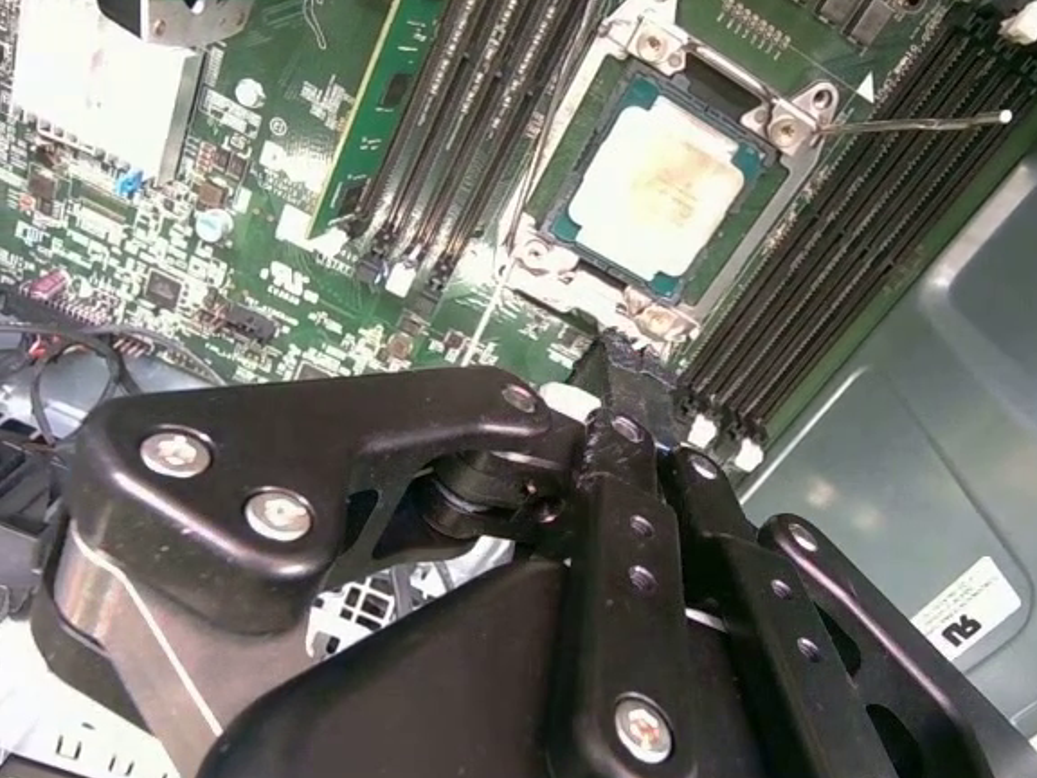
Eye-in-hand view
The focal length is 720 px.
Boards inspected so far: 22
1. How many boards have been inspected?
22 boards have been inspected so far.
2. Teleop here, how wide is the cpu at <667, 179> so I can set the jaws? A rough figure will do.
44 mm.
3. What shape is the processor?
It is roughly square with rounded corners.
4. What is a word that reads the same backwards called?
It is called a palindrome.
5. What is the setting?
Inside an open computer case
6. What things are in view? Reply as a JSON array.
["robot gripper", "green circuit board", "processor", "memory slots", "heatsink", "metal panel", "white label", "cables"]
